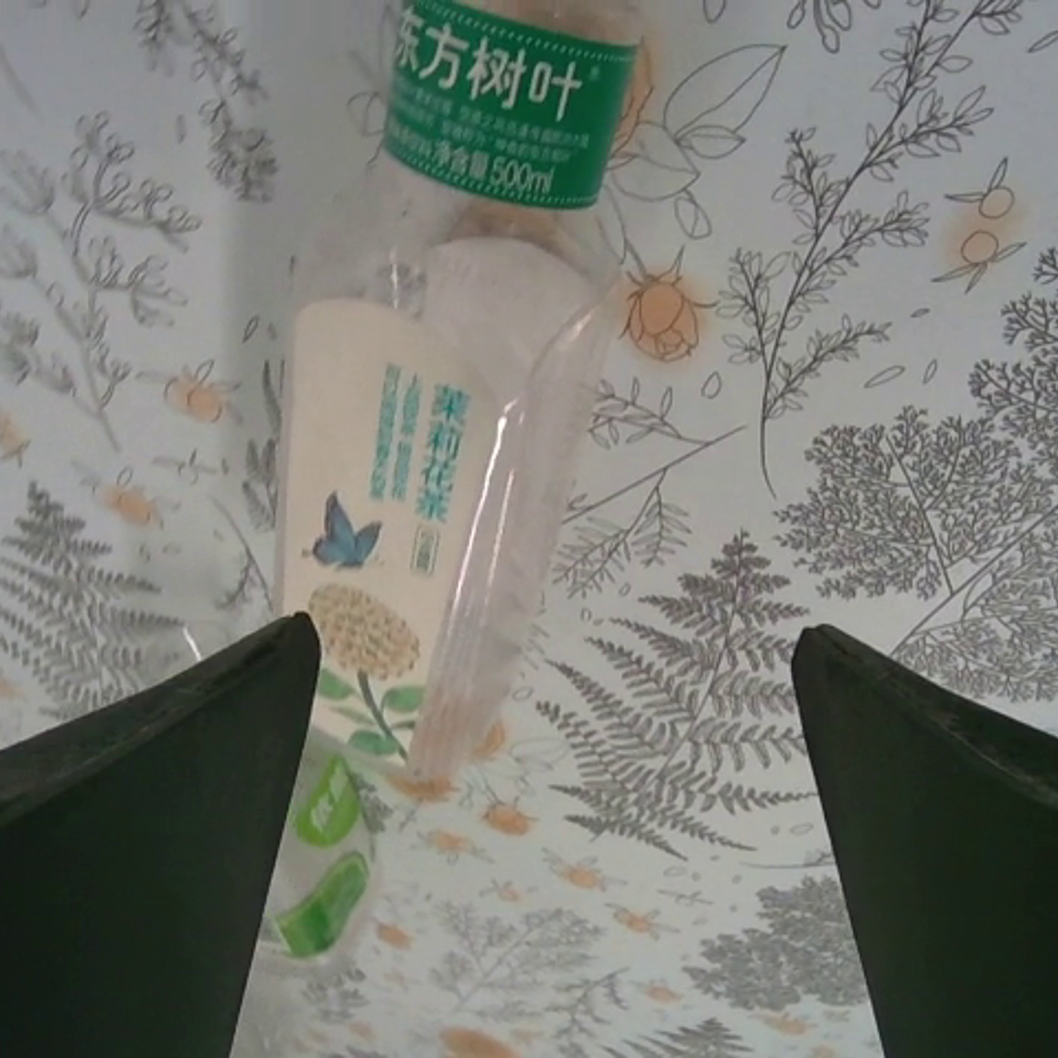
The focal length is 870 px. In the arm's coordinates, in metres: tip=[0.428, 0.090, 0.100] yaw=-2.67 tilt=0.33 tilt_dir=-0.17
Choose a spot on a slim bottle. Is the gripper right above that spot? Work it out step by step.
Slim bottle: at (452, 285)
Going straight down, the gripper lands at: (649, 396)
Gap right in the picture ≈ -0.026 m
Gap up in the picture ≈ 0.047 m
Picture right, in the arm's axes = (cos(yaw), sin(yaw)) = (cos(-2.67), sin(-2.67)) = (-0.891, -0.454)
Picture up, in the arm's axes = (-sin(yaw), cos(yaw)) = (0.454, -0.891)
Move = gap right × picture right + gap up × picture up = -0.026 × (-0.891, -0.454) + 0.047 × (0.454, -0.891) = (0.045, -0.030) m
New position = tip + move = (0.428, 0.090) + (0.045, -0.030) = (0.473, 0.060) m
Length of the move = √(0.045² + (-0.030)²) = 0.054 m
Lined up (within 0.02 m)? 0.054 ≥ 0.02, so no
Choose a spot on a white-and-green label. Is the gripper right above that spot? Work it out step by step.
White-and-green label: at (505, 109)
Going straight down, the gripper lands at: (649, 396)
Gap right in the picture ≈ -0.019 m
Gap up in the picture ≈ 0.075 m
Picture right, in the arm's axes = (cos(yaw), sin(yaw)) = (cos(-2.67), sin(-2.67)) = (-0.891, -0.454)
Picture up, in the arm's axes = (-sin(yaw), cos(yaw)) = (0.454, -0.891)
Move = gap right × picture right + gap up × picture up = -0.019 × (-0.891, -0.454) + 0.075 × (0.454, -0.891) = (0.051, -0.058) m
New position = tip + move = (0.428, 0.090) + (0.051, -0.058) = (0.479, 0.032) m
Length of the move = √(0.051² + (-0.058)²) = 0.077 m
Lined up (within 0.02 m)? 0.077 ≥ 0.02, so no
